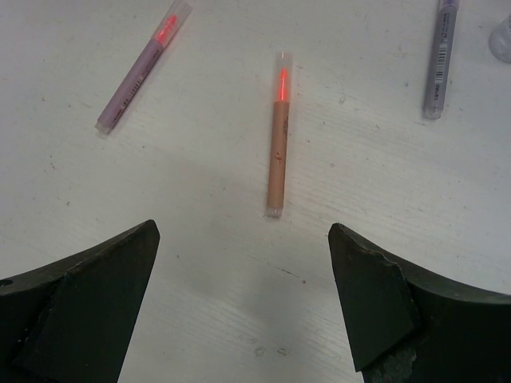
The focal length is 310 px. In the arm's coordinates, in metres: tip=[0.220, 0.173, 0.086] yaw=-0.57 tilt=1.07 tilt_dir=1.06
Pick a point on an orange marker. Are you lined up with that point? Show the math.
Orange marker: at (276, 152)
Going straight down, the gripper lands at: (258, 237)
Error right in the picture ≈ 0.014 m
Error up in the picture ≈ 0.059 m
Picture right, in the arm's axes = (cos(yaw), sin(yaw)) = (cos(-0.57), sin(-0.57)) = (0.842, -0.540)
Picture up, in the arm's axes = (-sin(yaw), cos(yaw)) = (0.540, 0.842)
Move = error right · picture right + error up · picture up = 0.014 · (0.842, -0.540) + 0.059 · (0.540, 0.842) = (0.044, 0.042) m
New position = tip + move = (0.220, 0.173) + (0.044, 0.042) = (0.264, 0.215) m
Distance to move = √(0.044² + 0.042²) = 0.061 m
Lined up (within 0.02 m)? 0.061 ≥ 0.02, so no
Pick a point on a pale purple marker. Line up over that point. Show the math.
Pale purple marker: at (139, 71)
Going straight down, the gripper lands at: (258, 237)
Error right in the picture ≈ -0.089 m
Error up in the picture ≈ 0.124 m
Picture right, in the arm's axes = (cos(yaw), sin(yaw)) = (cos(-0.57), sin(-0.57)) = (0.842, -0.540)
Picture up, in the arm's axes = (-sin(yaw), cos(yaw)) = (0.540, 0.842)
Move = error right · picture right + error up · picture up = -0.089 · (0.842, -0.540) + 0.124 · (0.540, 0.842) = (-0.008, 0.152) m
New position = tip + move = (0.220, 0.173) + (-0.008, 0.152) = (0.212, 0.325) m
Distance to move = √((-0.008)² + 0.152²) = 0.152 m
Already lined up (within 0.02 m)? 0.152 ≥ 0.02, so no
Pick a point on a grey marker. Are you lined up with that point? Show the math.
Grey marker: at (441, 60)
Going straight down, the gripper lands at: (258, 237)
Error right in the picture ≈ 0.129 m
Error up in the picture ≈ 0.121 m
Picture right, in the arm's axes = (cos(yaw), sin(yaw)) = (cos(-0.57), sin(-0.57)) = (0.842, -0.540)
Picture up, in the arm's axes = (-sin(yaw), cos(yaw)) = (0.540, 0.842)
Move = error right · picture right + error up · picture up = 0.129 · (0.842, -0.540) + 0.121 · (0.540, 0.842) = (0.174, 0.032) m
New position = tip + move = (0.220, 0.173) + (0.174, 0.032) = (0.394, 0.205) m
Distance to move = √(0.174² + 0.032²) = 0.177 m
Lined up (within 0.02 m)? 0.177 ≥ 0.02, so no
